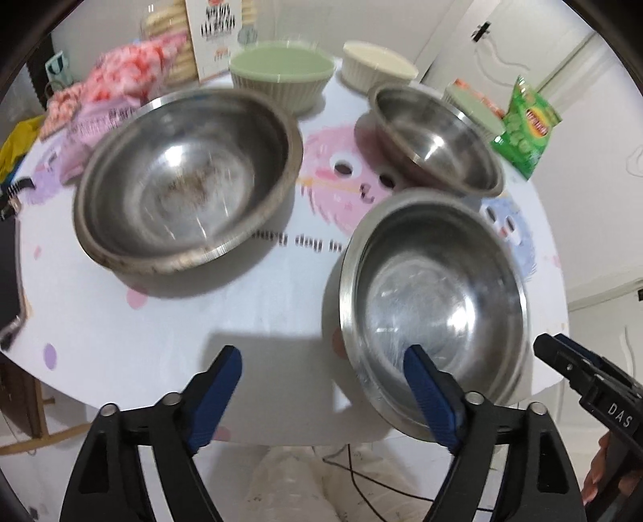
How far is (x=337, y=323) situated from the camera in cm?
17.7

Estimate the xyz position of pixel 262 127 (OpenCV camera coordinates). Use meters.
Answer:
(-0.049, -0.127, 0.170)

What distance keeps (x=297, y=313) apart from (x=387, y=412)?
90 mm

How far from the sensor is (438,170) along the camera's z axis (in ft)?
0.581

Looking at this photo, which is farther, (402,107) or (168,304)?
(402,107)

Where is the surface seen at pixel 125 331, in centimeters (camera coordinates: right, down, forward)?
(-14.6, 3.6, 13.8)

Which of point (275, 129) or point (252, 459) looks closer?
point (275, 129)

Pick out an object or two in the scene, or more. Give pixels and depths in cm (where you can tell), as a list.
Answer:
- pink packet (133, 76)
- cream bowl (377, 68)
- shallow steel bowl (437, 136): 26.5 cm
- round table (181, 321): 15.2 cm
- larger steel bowl (188, 180): 18.0 cm
- green snack bag (527, 124)

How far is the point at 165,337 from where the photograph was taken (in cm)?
14.6

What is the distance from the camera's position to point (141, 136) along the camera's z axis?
146mm

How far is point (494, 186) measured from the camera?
204 millimetres

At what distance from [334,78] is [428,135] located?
0.162 metres

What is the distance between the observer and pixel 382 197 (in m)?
0.218

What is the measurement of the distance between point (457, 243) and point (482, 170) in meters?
0.136

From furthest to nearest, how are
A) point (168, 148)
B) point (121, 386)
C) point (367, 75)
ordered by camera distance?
point (367, 75), point (168, 148), point (121, 386)

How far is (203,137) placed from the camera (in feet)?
0.597

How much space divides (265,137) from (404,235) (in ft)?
0.449

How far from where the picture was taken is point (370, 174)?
223mm
